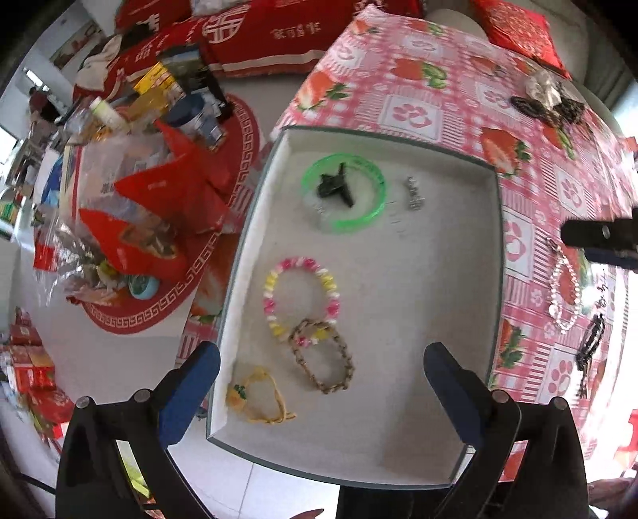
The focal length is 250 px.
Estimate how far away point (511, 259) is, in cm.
19.2
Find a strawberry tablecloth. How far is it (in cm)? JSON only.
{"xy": [419, 80], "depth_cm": 25.2}
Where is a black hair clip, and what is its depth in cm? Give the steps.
Pixel: (335, 188)
Edge pixels: (316, 192), (348, 184)
Apparent size = sqrt((348 - 316)^2 + (192 - 184)^2) = 33 px
Actual size: about 2.8 cm
Distance from the camera = focal length * actual size / apparent size = 250 * 2.8 / 33 = 21.2 cm
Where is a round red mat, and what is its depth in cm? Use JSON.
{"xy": [168, 311], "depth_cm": 44.6}
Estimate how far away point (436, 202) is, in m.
0.207
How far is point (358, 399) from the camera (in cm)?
18.1
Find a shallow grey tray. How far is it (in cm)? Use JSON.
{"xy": [419, 319], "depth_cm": 18.9}
